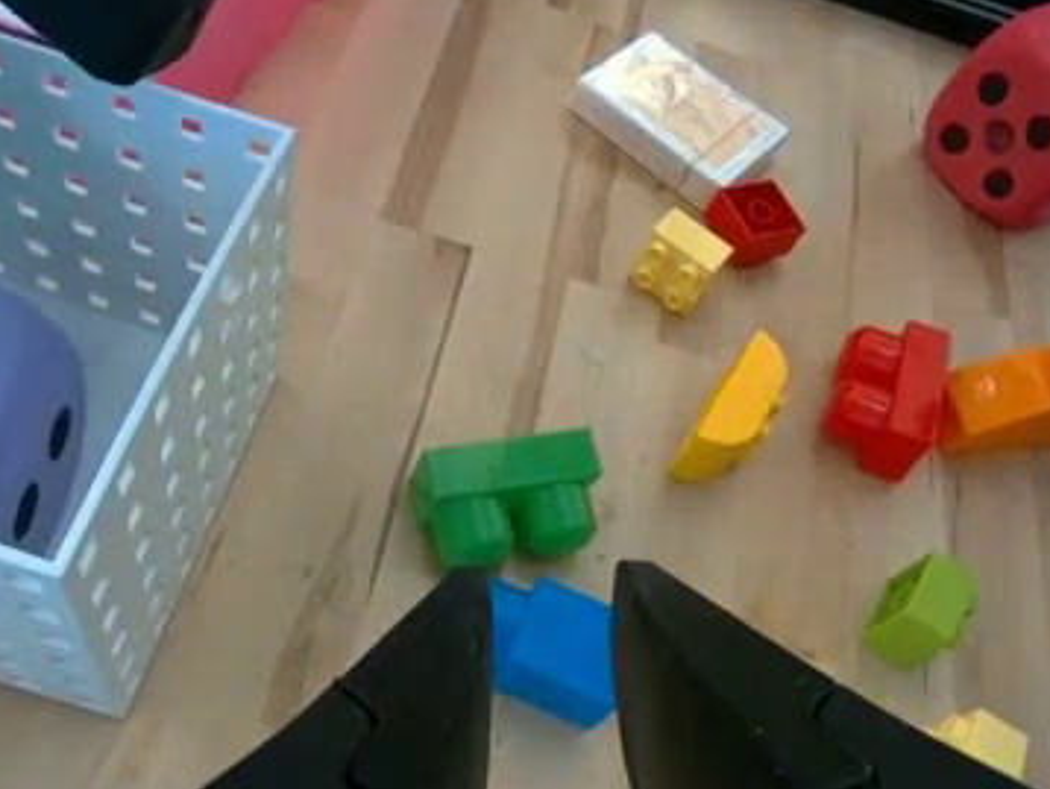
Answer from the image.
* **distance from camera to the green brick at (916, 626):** 34 centimetres.
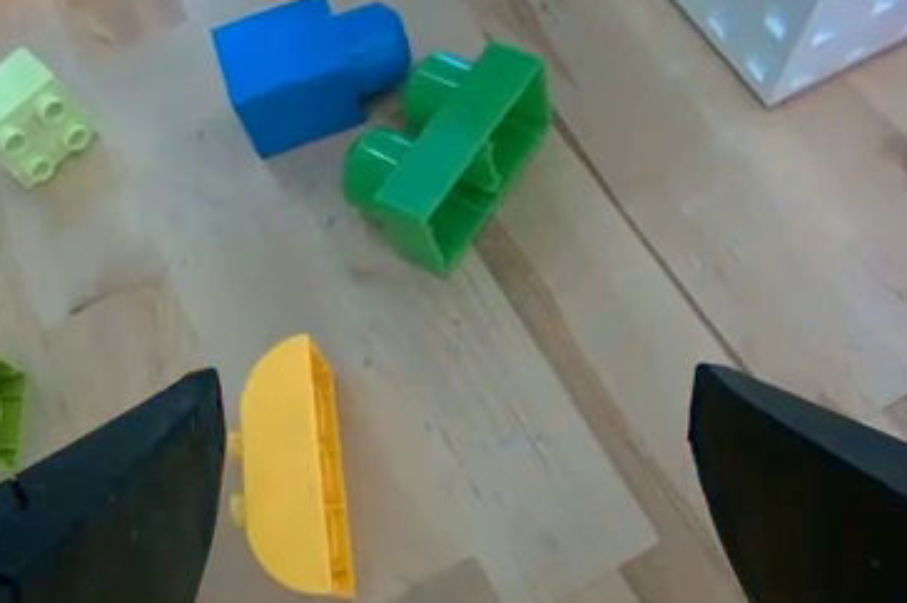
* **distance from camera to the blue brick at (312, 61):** 25 centimetres.
